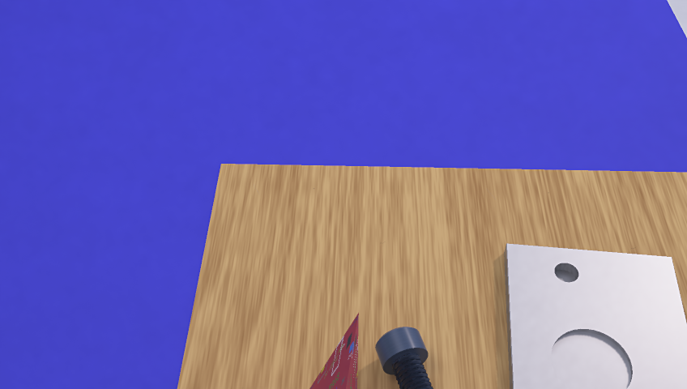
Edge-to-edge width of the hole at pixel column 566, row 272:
1.7 cm
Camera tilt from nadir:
42 deg
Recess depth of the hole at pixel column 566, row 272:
0.9 cm
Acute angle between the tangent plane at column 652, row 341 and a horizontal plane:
0 deg
